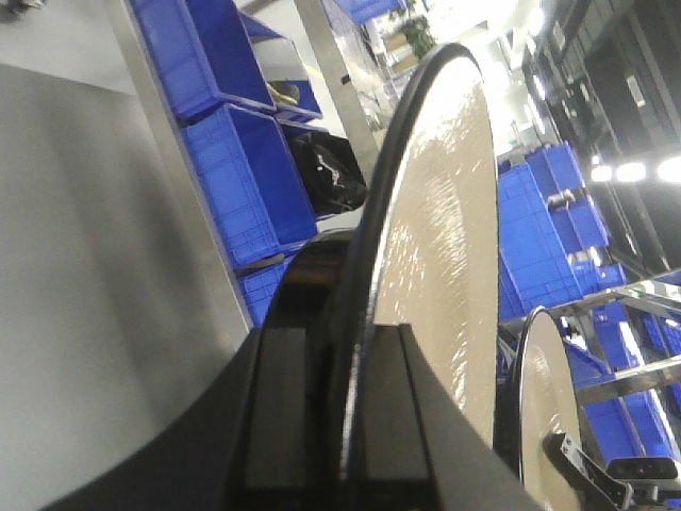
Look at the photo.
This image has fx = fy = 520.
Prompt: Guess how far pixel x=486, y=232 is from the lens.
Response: approx. 24.7 centimeters

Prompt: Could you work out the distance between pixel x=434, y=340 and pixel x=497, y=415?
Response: approx. 21.9 centimeters

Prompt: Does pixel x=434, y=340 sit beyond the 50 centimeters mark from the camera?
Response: no

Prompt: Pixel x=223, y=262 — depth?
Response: approx. 127.0 centimeters

